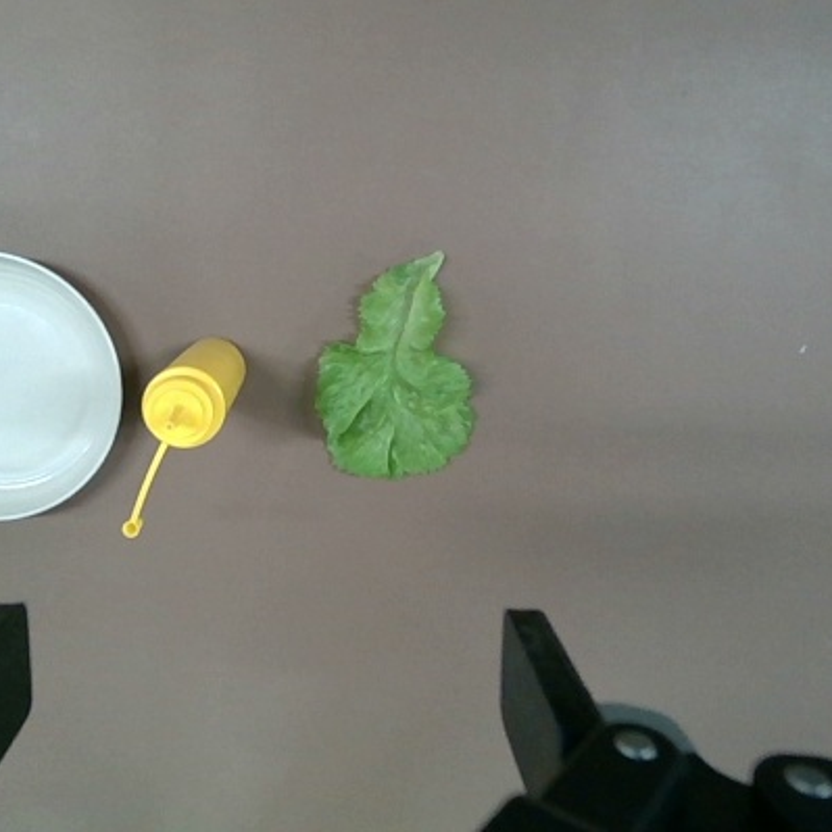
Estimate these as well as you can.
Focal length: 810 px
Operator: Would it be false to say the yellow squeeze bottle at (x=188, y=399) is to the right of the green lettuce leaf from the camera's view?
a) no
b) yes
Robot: b)
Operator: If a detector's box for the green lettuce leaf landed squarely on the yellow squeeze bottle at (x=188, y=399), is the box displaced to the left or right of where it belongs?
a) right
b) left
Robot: b)
